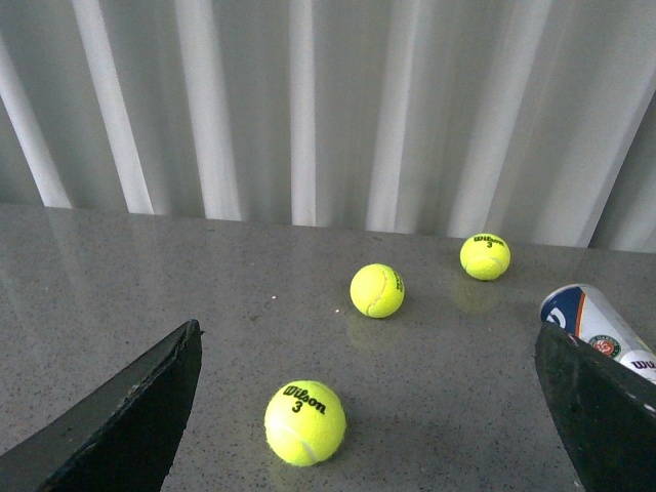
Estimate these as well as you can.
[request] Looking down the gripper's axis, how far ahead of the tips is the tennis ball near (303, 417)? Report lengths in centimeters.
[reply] 13.9 centimeters
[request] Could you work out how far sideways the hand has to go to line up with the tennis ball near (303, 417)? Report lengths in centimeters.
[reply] left by 2.8 centimeters
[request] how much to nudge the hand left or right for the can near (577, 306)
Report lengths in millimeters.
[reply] right by 247 millimeters
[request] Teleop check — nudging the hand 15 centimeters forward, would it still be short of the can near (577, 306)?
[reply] yes
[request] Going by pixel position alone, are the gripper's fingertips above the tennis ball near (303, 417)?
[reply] yes
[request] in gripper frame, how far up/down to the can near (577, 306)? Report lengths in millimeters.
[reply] down by 186 millimeters
